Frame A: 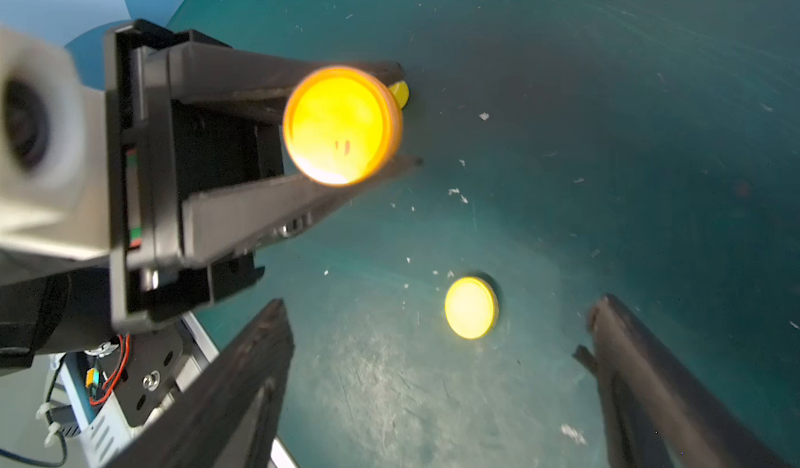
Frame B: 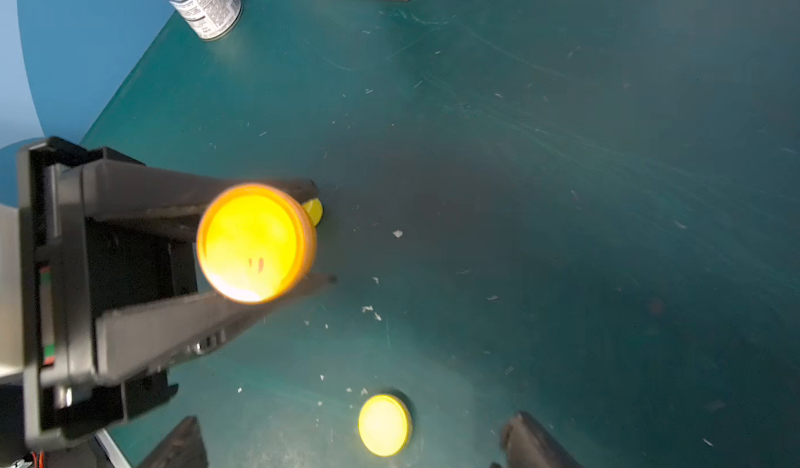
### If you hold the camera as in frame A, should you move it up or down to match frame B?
Up

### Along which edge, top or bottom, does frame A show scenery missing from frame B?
Bottom

